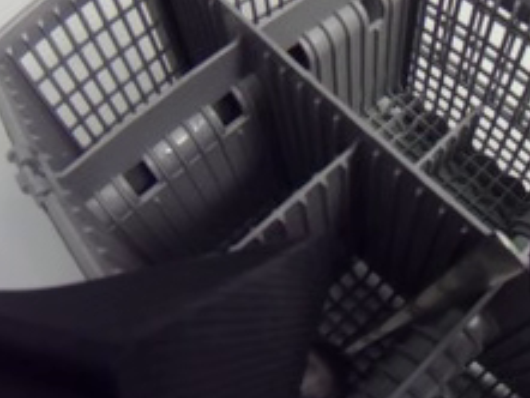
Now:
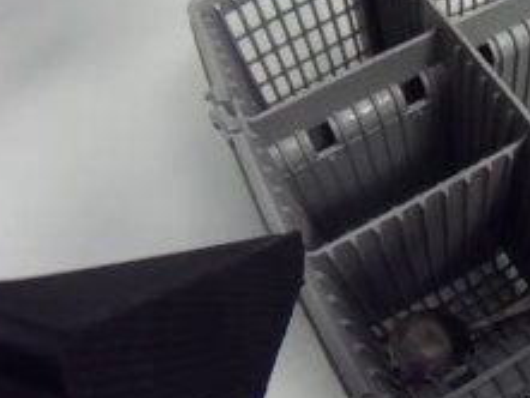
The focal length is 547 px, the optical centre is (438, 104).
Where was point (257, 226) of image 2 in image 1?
out of view
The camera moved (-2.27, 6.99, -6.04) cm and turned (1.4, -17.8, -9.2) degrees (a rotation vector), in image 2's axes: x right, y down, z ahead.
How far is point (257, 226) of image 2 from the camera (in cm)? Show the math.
In image 1: out of view, so can't triangulate
Depth by eye ≈ 26.0 cm
